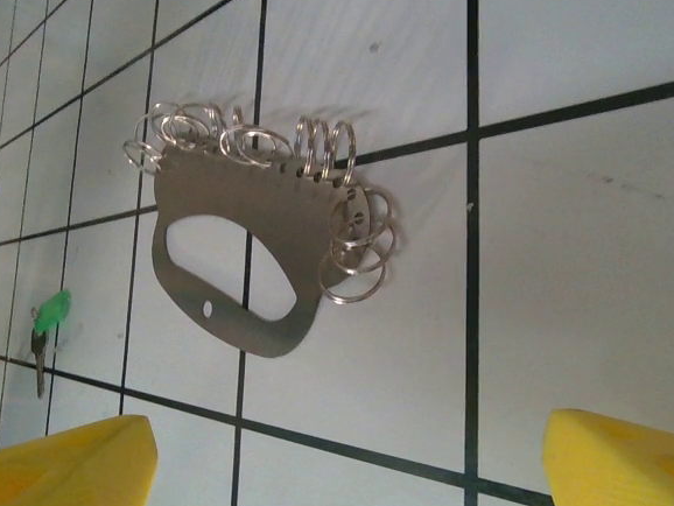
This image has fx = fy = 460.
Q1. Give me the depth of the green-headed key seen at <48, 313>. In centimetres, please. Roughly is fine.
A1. 32 centimeters

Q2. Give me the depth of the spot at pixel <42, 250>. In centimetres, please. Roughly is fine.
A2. 35 centimeters

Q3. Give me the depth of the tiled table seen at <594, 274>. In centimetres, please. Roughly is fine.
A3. 11 centimeters

